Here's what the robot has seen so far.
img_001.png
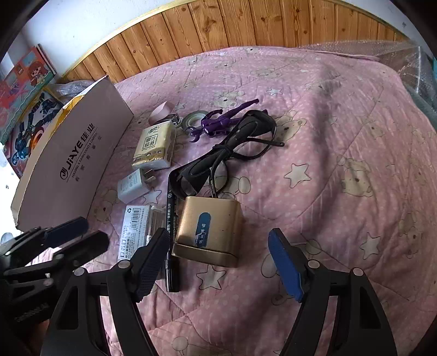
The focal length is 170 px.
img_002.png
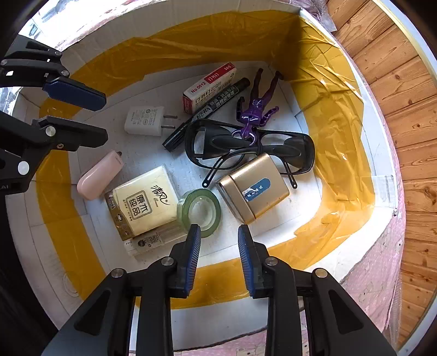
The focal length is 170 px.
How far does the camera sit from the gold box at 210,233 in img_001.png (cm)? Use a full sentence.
The gold box at 210,233 in img_001.png appears at a camera distance of 12.1 cm.
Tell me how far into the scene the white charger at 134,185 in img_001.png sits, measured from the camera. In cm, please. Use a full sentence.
The z-distance from the camera to the white charger at 134,185 in img_001.png is 19.4 cm.
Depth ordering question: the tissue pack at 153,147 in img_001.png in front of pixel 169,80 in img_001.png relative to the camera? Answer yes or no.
Yes.
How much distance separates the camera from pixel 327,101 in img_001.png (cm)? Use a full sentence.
Pixel 327,101 in img_001.png is at a depth of 19.6 cm.
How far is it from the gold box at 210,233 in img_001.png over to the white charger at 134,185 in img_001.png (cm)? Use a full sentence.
The straight-line distance between the gold box at 210,233 in img_001.png and the white charger at 134,185 in img_001.png is 13.0 cm.
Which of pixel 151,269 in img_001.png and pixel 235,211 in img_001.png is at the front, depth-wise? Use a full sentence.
Between pixel 151,269 in img_001.png and pixel 235,211 in img_001.png, the one that comes first in depth is pixel 151,269 in img_001.png.
